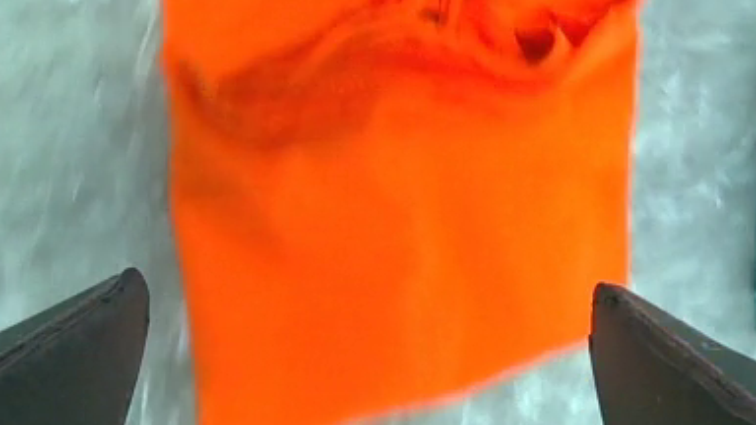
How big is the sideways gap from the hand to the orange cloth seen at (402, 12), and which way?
Right by 0.2in.
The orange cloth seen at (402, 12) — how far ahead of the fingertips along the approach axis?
6.5in.
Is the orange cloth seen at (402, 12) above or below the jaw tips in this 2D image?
Above.
